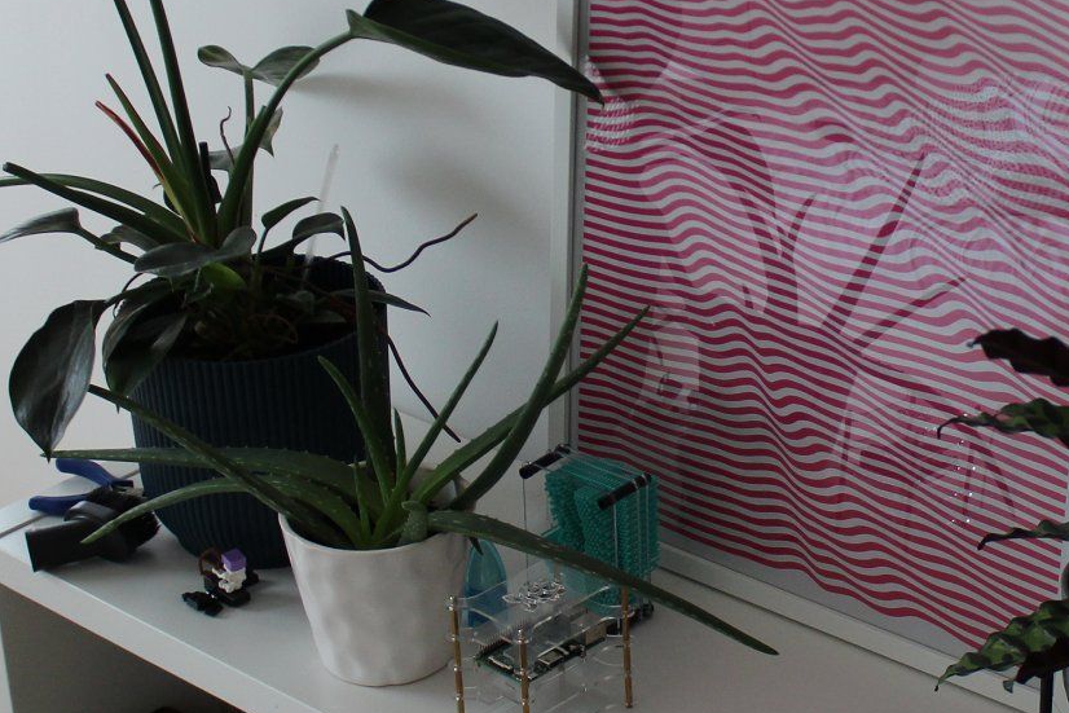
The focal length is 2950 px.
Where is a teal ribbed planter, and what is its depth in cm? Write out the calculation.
Location: (242, 421)
Edges: (165, 527), (341, 338)
Size in pixels = √((341 − 165)² + (527 − 338)²) = 258 px
Physical size ≈ 19.6 cm
Distance from the camera = focal length × physical size / size in pixels = 2950 × 19.6 / 258 = 224.1 cm
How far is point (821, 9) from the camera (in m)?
2.048
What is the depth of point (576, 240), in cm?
225.7
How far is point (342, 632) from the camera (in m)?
2.122
